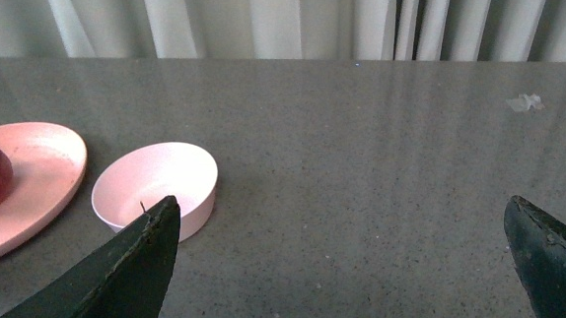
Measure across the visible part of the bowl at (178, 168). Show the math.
Physical size: about 12.0 cm
Edge pixels: (97, 180), (214, 196)
Size in pixels = sqrt((214 - 97)^2 + (196 - 180)^2) = 118 px
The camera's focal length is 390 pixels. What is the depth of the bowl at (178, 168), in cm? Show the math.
Distance from the camera = focal length * physical size / size in pixels = 390 * 12.0 / 118 = 39.7 cm
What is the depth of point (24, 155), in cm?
49.0
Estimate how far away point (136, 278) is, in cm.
7.8
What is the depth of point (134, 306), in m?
0.078
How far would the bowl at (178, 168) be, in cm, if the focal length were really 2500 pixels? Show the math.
Distance from the camera = focal length * physical size / size in pixels = 2500 * 12.0 / 118 = 254.2 cm
